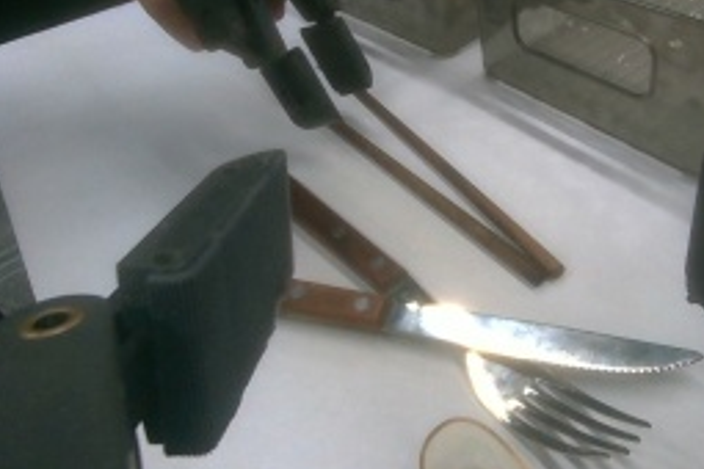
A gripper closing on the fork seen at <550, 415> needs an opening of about 0.021 metres.
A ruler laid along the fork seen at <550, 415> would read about 0.056 metres.
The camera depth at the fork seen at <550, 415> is 0.192 metres.
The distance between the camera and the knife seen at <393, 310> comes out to 0.223 metres.
